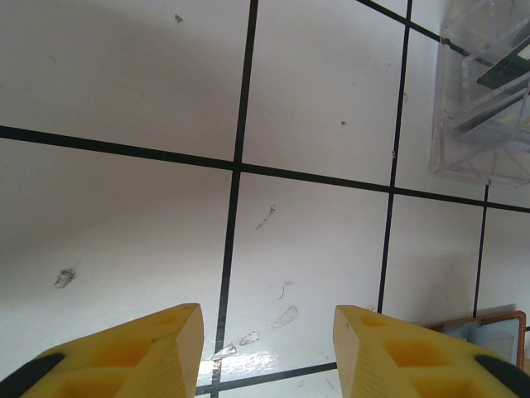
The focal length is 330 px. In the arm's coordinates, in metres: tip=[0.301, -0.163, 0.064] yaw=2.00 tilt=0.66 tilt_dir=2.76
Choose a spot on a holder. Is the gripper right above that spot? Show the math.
Holder: pixel (488, 332)
Spot straight below the gripper: (204, 277)
Offset right in the image ~ 0.211 m
Offset up in the image ~ -0.065 m
Image right, in the arm's axes = (cos(yaw), sin(yaw)) = (cos(2.00), sin(2.00)) = (-0.416, 0.909)
Image up, in the arm's axes = (-sin(yaw), cos(yaw)) = (-0.909, -0.416)
Move = offset right * image right + offset up * image up = 0.211 * (-0.416, 0.909) + (-0.065) * (-0.909, -0.416) = (-0.029, 0.219) m
New position = tip + move = (0.301, -0.163) + (-0.029, 0.219) = (0.272, 0.056) m
Length of the move = sqrt((-0.029)**2 + 0.219**2) = 0.221 m
Lined up (within 0.02 m)? 0.221 >= 0.02, so no
